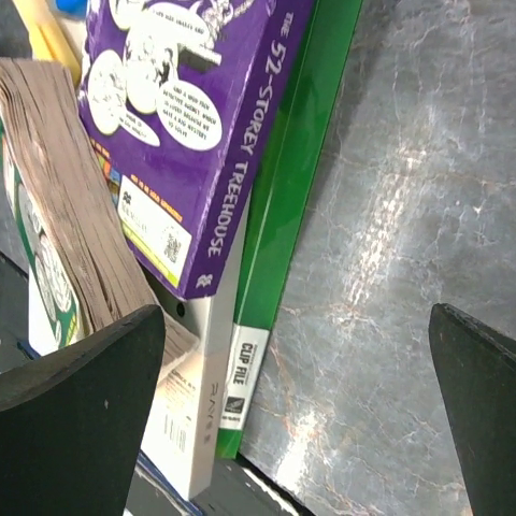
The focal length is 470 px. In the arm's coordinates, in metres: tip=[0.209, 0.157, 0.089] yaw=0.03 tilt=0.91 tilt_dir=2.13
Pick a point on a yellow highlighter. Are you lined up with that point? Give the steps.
Yellow highlighter: pixel (51, 48)
Where the gripper would land, going straight down: (393, 275)
Gap right in the picture ≈ -0.233 m
Gap up in the picture ≈ 0.133 m
Picture right, in the arm's axes = (cos(yaw), sin(yaw)) = (cos(0.03), sin(0.03)) = (1.000, 0.030)
Picture up, in the arm's axes = (-sin(yaw), cos(yaw)) = (-0.030, 1.000)
Move = gap right * picture right + gap up * picture up = -0.233 * (1.000, 0.030) + 0.133 * (-0.030, 1.000) = (-0.237, 0.126) m
Goal = tip + move = (0.209, 0.157) + (-0.237, 0.126) = (-0.028, 0.283) m
Length of the move = sqrt((-0.237)^2 + 0.126^2) = 0.268 m
Lined up (within 0.02 m)? 0.268 >= 0.02, so no
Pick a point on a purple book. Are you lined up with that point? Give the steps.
Purple book: pixel (187, 63)
Where the gripper would land, going straight down: (393, 275)
Gap right in the picture ≈ -0.075 m
Gap up in the picture ≈ 0.093 m
Picture right, in the arm's axes = (cos(yaw), sin(yaw)) = (cos(0.03), sin(0.03)) = (1.000, 0.030)
Picture up, in the arm's axes = (-sin(yaw), cos(yaw)) = (-0.030, 1.000)
Move = gap right * picture right + gap up * picture up = -0.075 * (1.000, 0.030) + 0.093 * (-0.030, 1.000) = (-0.078, 0.091) m
Goal = tip + move = (0.209, 0.157) + (-0.078, 0.091) = (0.131, 0.248) m
Length of the move = sqrt((-0.078)^2 + 0.091^2) = 0.120 m
Lined up (within 0.02 m)? 0.120 >= 0.02, so no
